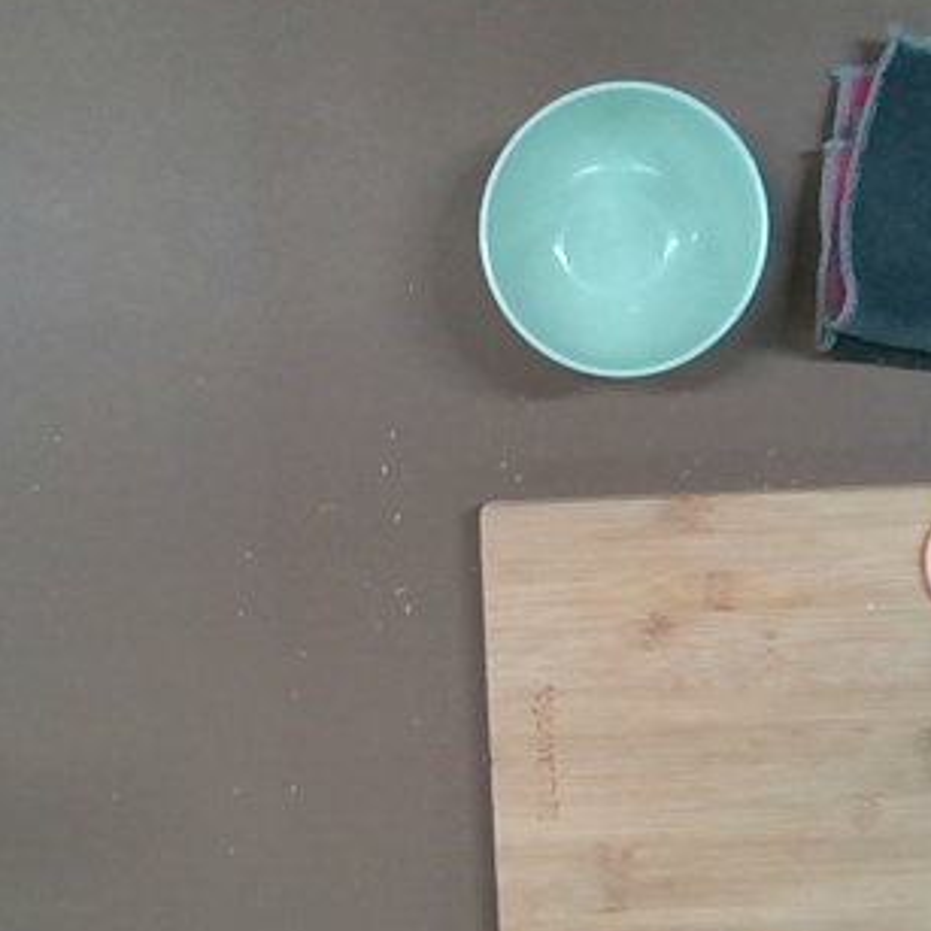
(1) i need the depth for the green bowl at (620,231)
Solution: About 52.7 cm.
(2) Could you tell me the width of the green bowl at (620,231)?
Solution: About 12.0 cm.
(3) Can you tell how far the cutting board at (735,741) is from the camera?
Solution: About 56.2 cm.
